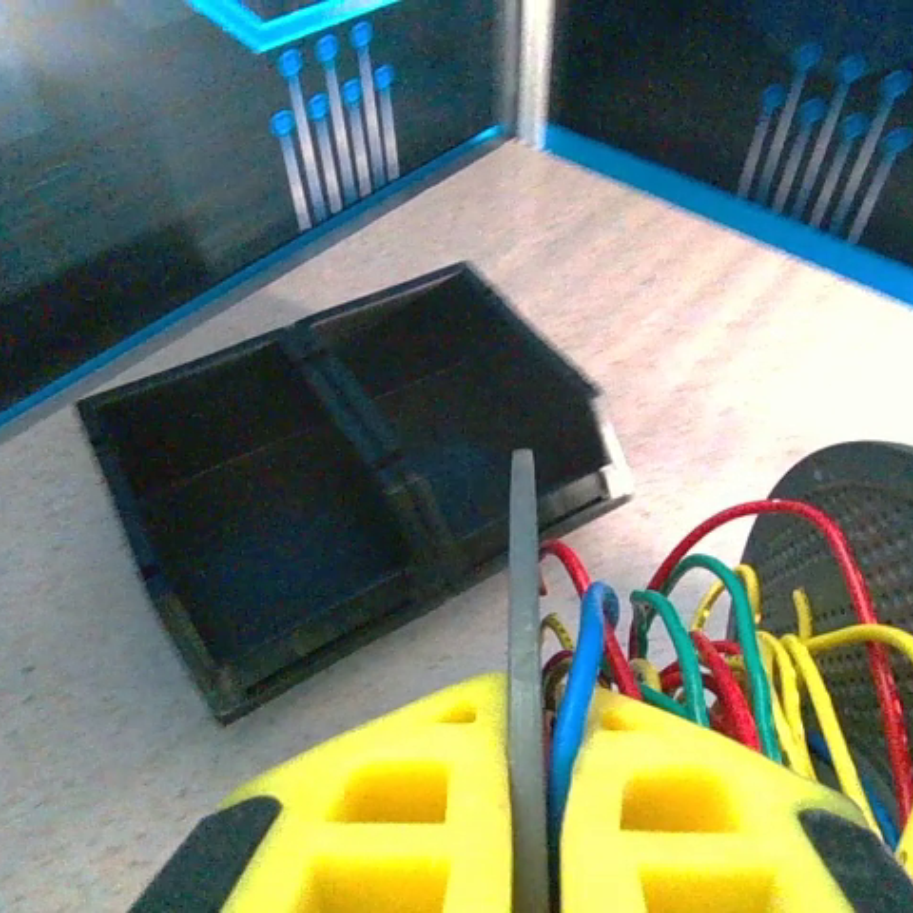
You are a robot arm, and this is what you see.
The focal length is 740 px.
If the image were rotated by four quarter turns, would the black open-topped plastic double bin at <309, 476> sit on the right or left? left
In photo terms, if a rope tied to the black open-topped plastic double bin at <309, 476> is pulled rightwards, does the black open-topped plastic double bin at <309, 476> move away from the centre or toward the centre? toward the centre
